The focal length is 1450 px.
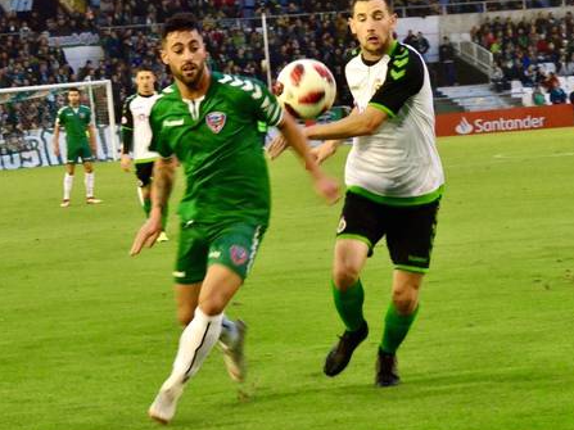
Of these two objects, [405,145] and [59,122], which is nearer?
[405,145]

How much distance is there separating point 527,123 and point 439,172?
44.8 meters

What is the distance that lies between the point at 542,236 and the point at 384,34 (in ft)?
29.3

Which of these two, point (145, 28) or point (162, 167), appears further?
point (145, 28)

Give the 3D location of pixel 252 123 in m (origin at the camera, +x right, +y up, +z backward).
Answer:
(-0.20, 0.51, -8.17)

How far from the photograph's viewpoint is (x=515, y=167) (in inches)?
1225

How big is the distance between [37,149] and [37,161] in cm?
41

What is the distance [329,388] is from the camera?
28.0ft

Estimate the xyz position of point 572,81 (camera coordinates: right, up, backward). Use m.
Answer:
(10.84, 5.08, -55.11)

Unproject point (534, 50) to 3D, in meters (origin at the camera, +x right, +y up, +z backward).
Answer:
(9.75, 6.46, -56.97)

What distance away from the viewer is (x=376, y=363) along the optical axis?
28.2 ft

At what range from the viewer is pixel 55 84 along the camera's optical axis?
5105 centimetres

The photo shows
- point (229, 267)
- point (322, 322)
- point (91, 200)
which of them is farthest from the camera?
point (91, 200)

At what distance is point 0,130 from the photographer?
4651cm

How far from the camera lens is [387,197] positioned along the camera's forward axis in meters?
8.66

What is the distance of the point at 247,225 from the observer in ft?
26.2

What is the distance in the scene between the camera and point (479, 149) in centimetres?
3999

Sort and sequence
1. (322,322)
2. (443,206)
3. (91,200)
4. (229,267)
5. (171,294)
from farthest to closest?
(91,200) > (443,206) > (171,294) > (322,322) > (229,267)

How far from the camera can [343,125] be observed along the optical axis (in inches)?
332

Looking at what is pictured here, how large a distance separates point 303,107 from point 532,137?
120 ft

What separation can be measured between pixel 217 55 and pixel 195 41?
45.0 metres

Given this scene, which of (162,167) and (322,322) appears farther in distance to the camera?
(322,322)

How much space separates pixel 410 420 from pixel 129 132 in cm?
1612
